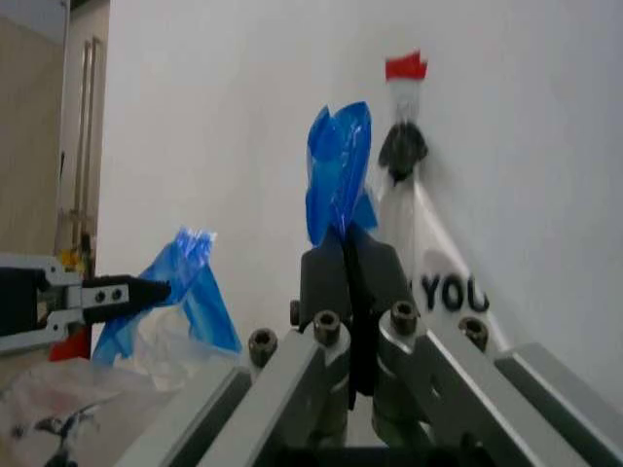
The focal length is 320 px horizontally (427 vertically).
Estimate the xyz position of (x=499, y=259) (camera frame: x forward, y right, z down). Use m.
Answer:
(0.400, 0.243, 0.021)

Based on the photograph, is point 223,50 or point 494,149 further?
point 223,50

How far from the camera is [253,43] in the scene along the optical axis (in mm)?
612

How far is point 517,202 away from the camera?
394 millimetres

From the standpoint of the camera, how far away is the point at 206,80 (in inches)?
26.26

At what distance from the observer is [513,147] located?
0.399m

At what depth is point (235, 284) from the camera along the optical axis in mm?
605

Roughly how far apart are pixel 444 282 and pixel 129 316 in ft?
1.126

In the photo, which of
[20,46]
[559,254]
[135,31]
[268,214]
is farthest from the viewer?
[20,46]

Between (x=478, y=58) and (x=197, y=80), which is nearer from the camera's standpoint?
(x=478, y=58)

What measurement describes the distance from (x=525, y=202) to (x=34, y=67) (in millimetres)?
2440

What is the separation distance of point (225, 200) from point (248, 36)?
0.245 m

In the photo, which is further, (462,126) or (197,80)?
(197,80)

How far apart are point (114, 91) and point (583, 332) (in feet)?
3.328

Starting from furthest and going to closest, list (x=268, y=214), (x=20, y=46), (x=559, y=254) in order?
(x=20, y=46), (x=268, y=214), (x=559, y=254)

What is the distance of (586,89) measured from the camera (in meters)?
0.367

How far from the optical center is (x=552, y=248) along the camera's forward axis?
0.375 meters

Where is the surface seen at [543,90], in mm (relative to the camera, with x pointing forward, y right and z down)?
(387, 290, -135)

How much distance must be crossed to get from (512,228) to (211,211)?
0.515 metres

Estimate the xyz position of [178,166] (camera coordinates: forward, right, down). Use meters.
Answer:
(0.694, -0.283, -0.115)

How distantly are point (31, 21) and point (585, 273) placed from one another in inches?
101.15

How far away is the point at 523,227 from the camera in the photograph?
15.35 inches

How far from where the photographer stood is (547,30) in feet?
1.273
